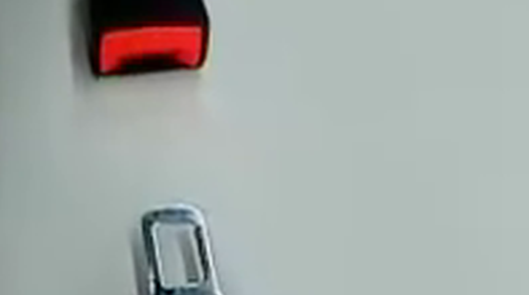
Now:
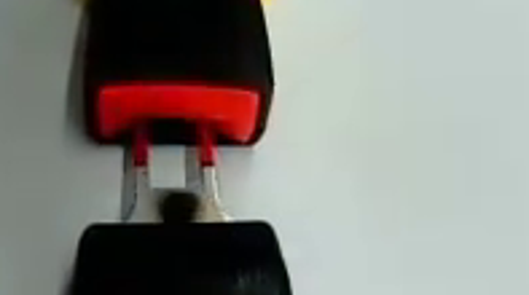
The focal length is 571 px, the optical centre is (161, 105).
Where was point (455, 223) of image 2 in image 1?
[345, 113]
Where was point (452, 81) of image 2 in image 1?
[333, 27]
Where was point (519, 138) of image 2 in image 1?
[389, 59]
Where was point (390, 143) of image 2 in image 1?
[292, 68]
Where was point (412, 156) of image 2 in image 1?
[308, 75]
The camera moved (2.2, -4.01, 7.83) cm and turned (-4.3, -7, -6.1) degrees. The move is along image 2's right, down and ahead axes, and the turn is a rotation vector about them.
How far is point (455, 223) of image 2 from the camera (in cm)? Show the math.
Match in image 1: (345, 113)
Lens distortion: too large to triangulate
Depth ≈ 15.6 cm
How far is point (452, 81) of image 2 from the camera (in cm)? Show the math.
Match in image 1: (333, 27)
Lens distortion: too large to triangulate
Depth ≈ 18.7 cm
